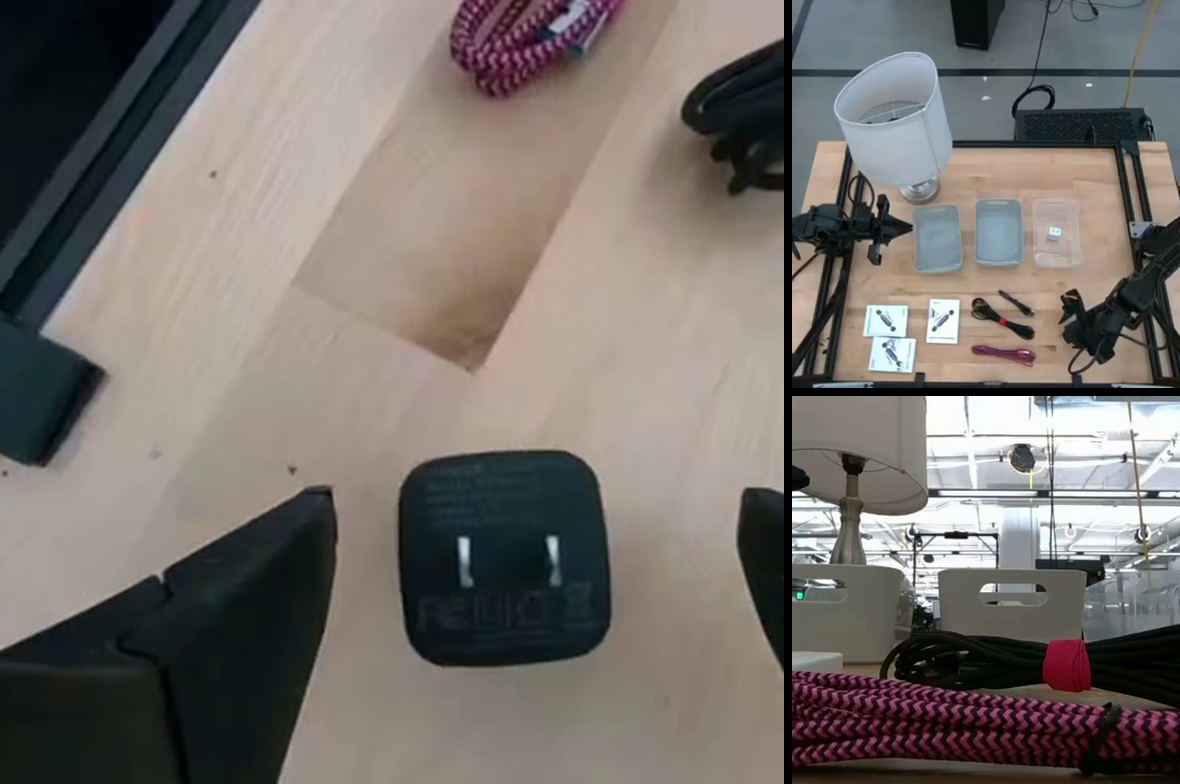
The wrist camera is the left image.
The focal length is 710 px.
Query: Find the true width of the black cube at 505,555. Report lengths in centimeters.
Result: The width across the black cube at 505,555 works out to 3.0 centimeters.
